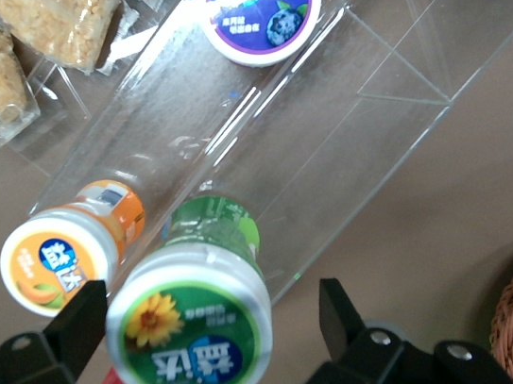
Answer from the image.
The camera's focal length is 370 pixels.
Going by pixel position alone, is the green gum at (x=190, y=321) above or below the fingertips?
In the image, the green gum at (x=190, y=321) is below the fingertips.
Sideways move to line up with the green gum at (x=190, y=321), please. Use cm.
0.6 cm to the left or so.
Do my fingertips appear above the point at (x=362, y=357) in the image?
Yes.
